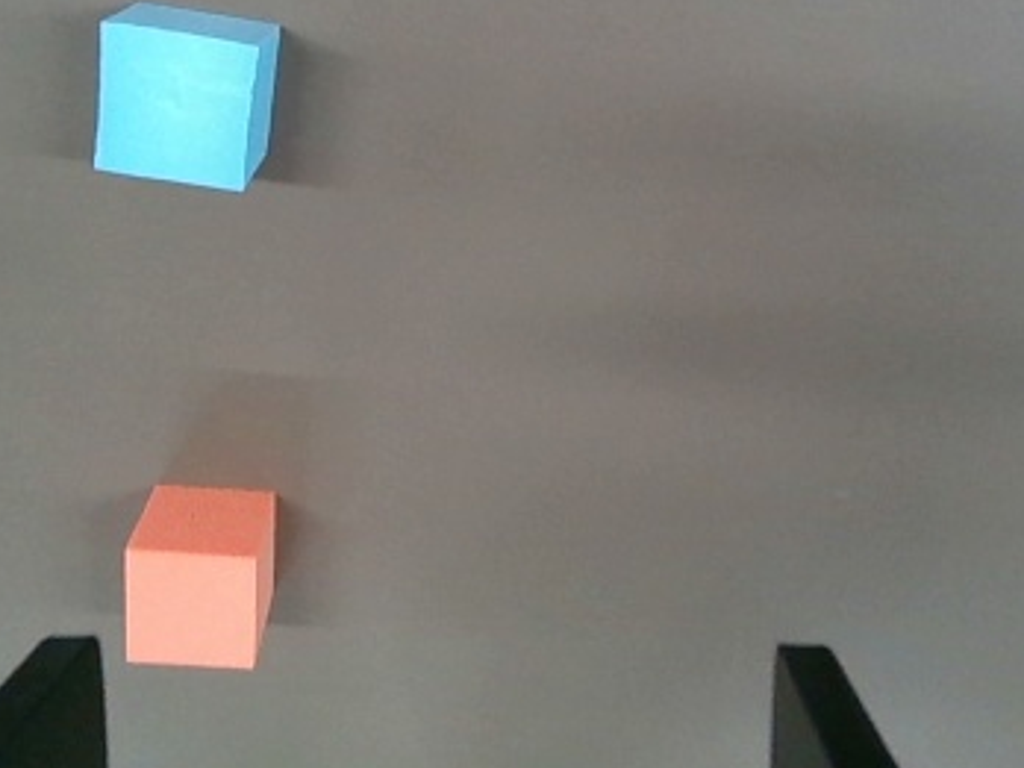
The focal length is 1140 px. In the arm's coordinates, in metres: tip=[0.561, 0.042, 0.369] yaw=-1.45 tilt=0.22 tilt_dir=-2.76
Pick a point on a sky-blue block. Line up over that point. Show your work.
Sky-blue block: pixel (186, 75)
Spot straight below the gripper: (444, 123)
Error right in the picture ≈ -0.100 m
Error up in the picture ≈ 0.034 m
Picture right, in the arm's axes = (cos(yaw), sin(yaw)) = (cos(-1.45), sin(-1.45)) = (0.121, -0.993)
Picture up, in the arm's axes = (-sin(yaw), cos(yaw)) = (0.993, 0.121)
Move = error right × picture right + error up × picture up = -0.100 × (0.121, -0.993) + 0.034 × (0.993, 0.121) = (0.022, 0.103) m
Target = tip + move = (0.561, 0.042) + (0.022, 0.103) = (0.583, 0.145) m
Length of the move = √(0.022² + 0.103²) = 0.105 m
Lined up already (within 0.02 m)? 0.105 ≥ 0.02, so no
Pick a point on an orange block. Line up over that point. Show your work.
Orange block: pixel (201, 551)
Spot straight below the gripper: (444, 123)
Error right in the picture ≈ -0.119 m
Error up in the picture ≈ -0.188 m
Picture right, in the arm's axes = (cos(yaw), sin(yaw)) = (cos(-1.45), sin(-1.45)) = (0.121, -0.993)
Picture up, in the arm's axes = (-sin(yaw), cos(yaw)) = (0.993, 0.121)
Move = error right × picture right + error up × picture up = -0.119 × (0.121, -0.993) + (-0.188) × (0.993, 0.121) = (-0.201, 0.095) m
Target = tip + move = (0.561, 0.042) + (-0.201, 0.095) = (0.360, 0.137) m
Length of the move = √((-0.201)² + 0.095²) = 0.222 m
Lined up already (within 0.02 m)? 0.222 ≥ 0.02, so no
